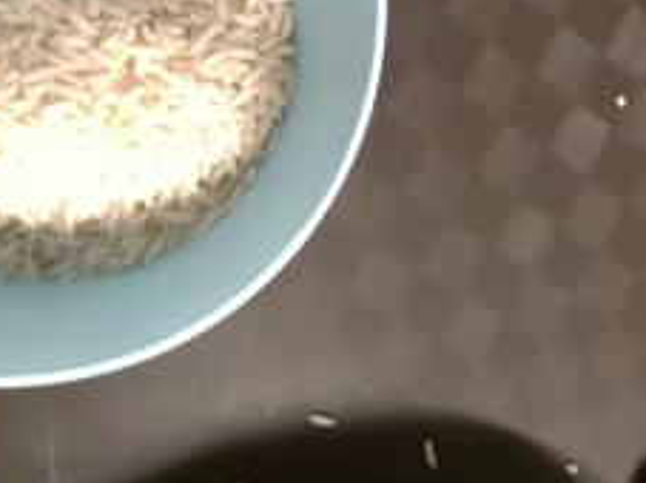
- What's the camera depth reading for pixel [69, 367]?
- 152 mm
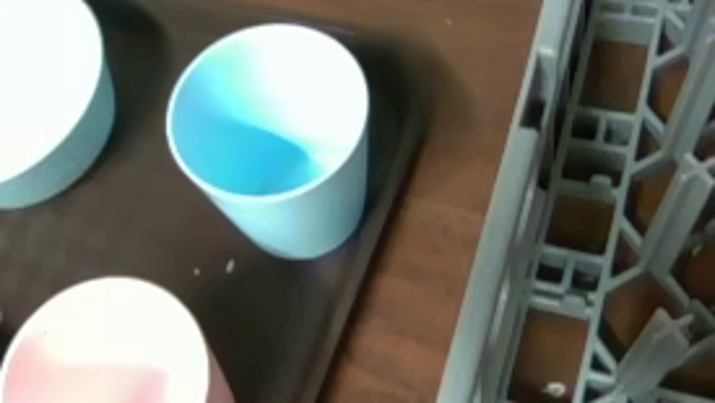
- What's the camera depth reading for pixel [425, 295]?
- 367 mm
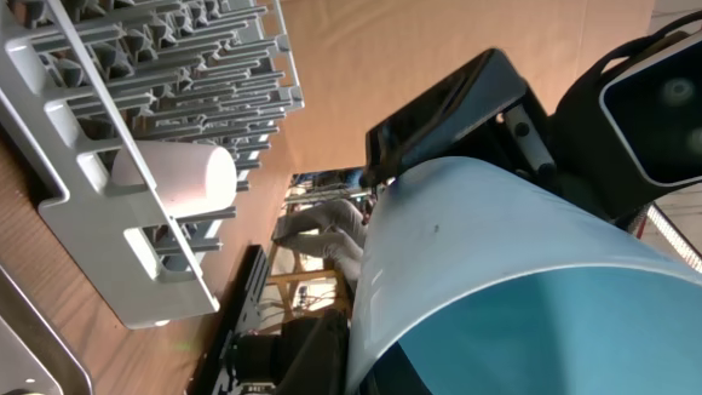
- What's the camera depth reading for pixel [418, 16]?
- 777 mm
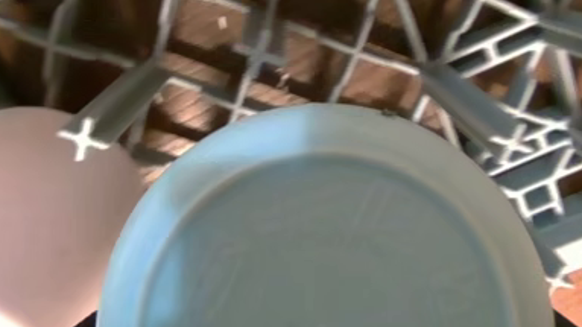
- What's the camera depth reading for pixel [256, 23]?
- 198 mm
